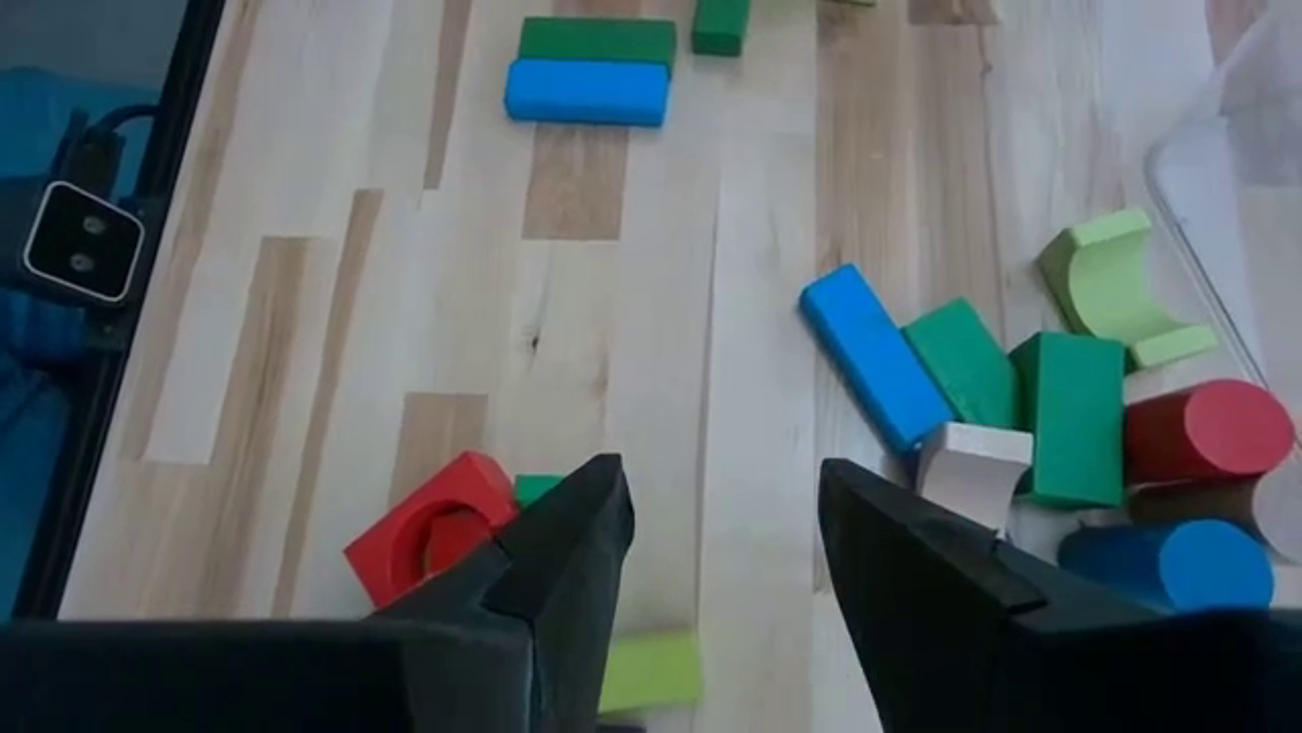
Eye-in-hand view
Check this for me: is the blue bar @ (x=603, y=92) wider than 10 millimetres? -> Yes.
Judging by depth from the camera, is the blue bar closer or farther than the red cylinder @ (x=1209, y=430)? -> farther
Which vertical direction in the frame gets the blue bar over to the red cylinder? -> down
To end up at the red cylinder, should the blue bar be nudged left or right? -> right
